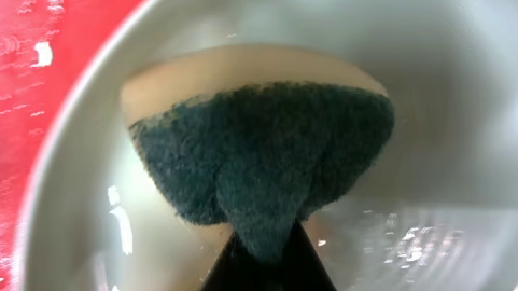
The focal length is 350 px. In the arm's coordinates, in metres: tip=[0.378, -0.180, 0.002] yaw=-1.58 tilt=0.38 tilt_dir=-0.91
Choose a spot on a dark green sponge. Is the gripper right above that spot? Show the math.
Dark green sponge: pixel (256, 151)
Where the gripper would land: (267, 239)
Error right in the image ≈ -0.005 m
Error up in the image ≈ 0.027 m
Image right, in the arm's axes = (cos(yaw), sin(yaw)) = (cos(-1.58), sin(-1.58)) = (-0.009, -1.000)
Image up, in the arm's axes = (-sin(yaw), cos(yaw)) = (1.000, -0.009)
Move = error right · image right + error up · image up = -0.005 · (-0.009, -1.000) + 0.027 · (1.000, -0.009) = (0.027, 0.005) m
Goal = tip + move = (0.378, -0.180) + (0.027, 0.005) = (0.405, -0.175) m
Length of the move = √(0.027² + 0.005²) = 0.027 m
Lined up (within 0.02 m)? 0.027 ≥ 0.02, so no
